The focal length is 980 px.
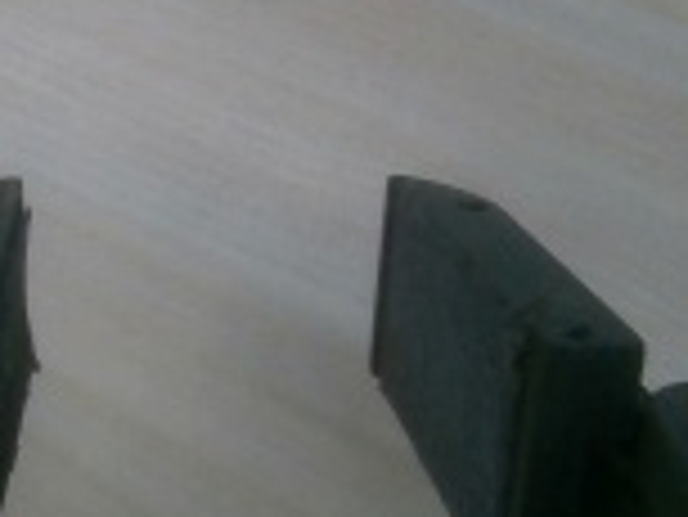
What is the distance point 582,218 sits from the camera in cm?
15.1

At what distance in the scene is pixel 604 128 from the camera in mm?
154

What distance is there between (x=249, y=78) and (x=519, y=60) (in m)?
0.04

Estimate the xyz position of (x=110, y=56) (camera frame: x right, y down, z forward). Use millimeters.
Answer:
(-37, -33, 153)

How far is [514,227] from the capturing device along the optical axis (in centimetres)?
9.3

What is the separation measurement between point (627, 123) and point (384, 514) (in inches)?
2.64

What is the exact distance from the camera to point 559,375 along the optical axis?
7.7cm

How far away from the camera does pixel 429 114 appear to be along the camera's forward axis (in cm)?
15.4

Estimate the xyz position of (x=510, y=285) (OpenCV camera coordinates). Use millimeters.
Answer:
(13, 2, 83)

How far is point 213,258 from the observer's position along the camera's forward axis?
14.5cm

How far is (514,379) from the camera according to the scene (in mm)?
78

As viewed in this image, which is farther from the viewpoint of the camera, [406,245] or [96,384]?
[96,384]

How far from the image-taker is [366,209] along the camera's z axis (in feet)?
0.49

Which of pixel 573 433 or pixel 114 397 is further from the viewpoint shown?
pixel 114 397

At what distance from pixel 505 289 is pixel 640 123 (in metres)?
0.08

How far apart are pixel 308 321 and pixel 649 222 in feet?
0.17

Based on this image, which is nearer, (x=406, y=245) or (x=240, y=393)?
(x=406, y=245)

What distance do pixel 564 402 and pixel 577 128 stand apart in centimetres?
8.4

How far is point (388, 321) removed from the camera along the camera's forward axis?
10.8 cm

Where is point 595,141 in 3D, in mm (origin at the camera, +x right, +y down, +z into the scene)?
(35, -17, 154)

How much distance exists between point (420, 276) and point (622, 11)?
0.08 metres
